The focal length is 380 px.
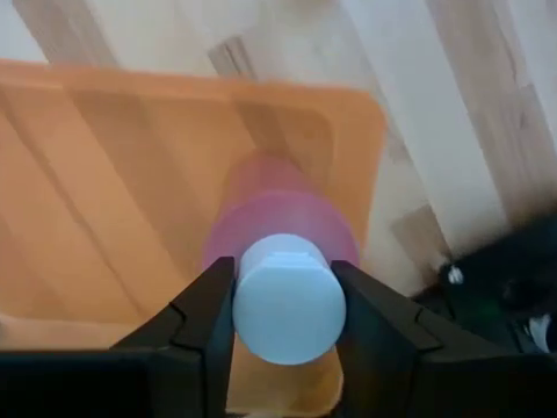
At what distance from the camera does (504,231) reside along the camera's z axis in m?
0.278

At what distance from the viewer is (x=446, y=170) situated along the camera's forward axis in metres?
0.264

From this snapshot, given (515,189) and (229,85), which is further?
(515,189)

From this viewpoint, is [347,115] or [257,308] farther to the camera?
[347,115]

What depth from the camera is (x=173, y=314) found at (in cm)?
7.0

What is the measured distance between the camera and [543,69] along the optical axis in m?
0.254

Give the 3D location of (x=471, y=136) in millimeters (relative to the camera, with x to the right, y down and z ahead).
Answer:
(128, -48, 260)

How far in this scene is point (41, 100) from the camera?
0.232m

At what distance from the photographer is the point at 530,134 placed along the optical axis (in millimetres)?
263

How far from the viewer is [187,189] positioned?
0.254 metres

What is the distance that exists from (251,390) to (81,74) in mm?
227

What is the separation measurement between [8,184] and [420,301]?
301 millimetres

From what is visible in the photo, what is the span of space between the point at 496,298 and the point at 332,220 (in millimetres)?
193

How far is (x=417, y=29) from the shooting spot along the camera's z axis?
0.793 feet

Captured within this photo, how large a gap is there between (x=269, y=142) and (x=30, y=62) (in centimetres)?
16.0

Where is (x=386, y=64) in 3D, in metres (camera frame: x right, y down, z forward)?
(0.068, -0.091, 0.245)

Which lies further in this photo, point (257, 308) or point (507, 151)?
point (507, 151)

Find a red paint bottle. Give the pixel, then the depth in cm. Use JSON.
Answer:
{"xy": [286, 249], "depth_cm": 9.4}
